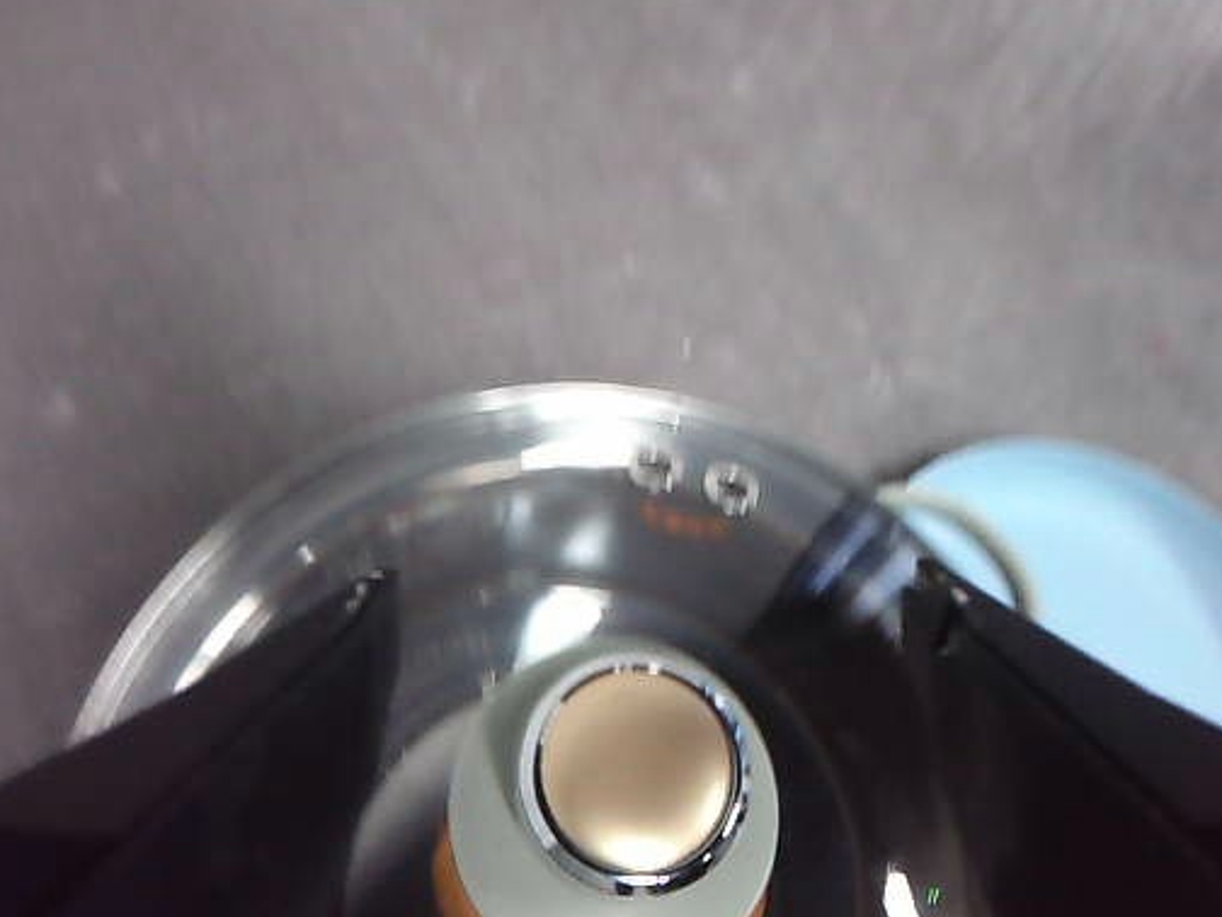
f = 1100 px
Prompt: Before the grasp: does the knob at pixel (638, 772) fit within a 84 millimeters grip aperture?
A) No B) Yes
Response: B

